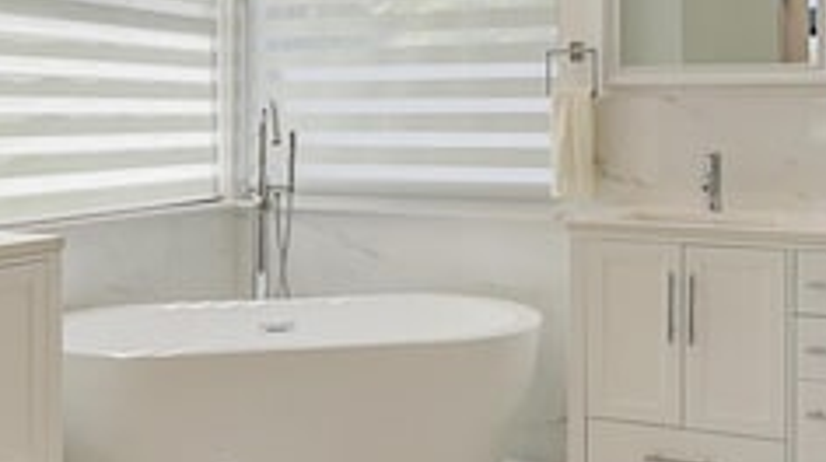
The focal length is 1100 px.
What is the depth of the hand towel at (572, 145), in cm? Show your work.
Opposite edges: (573, 88), (575, 202)
Actual span ≈ 36.0 cm
Span in the image = √((575 - 573)² + (202 - 88)²) = 114 px
Depth = focal length · actual span / span in the image = 1100 · 36.0 / 114 = 347.4 cm
